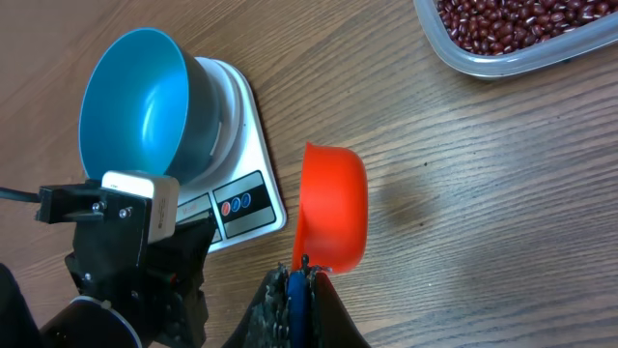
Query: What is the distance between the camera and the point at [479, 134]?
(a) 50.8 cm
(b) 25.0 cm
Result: (b)
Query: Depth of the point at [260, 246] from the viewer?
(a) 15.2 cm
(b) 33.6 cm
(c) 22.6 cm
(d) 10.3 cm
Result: (b)
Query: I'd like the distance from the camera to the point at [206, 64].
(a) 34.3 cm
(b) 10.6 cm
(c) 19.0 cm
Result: (a)
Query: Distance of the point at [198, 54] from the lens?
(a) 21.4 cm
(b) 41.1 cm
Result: (b)
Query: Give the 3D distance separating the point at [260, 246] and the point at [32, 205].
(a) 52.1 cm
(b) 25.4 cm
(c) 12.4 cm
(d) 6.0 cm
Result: (a)
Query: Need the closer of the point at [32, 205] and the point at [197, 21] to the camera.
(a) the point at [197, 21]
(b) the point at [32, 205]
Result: (a)
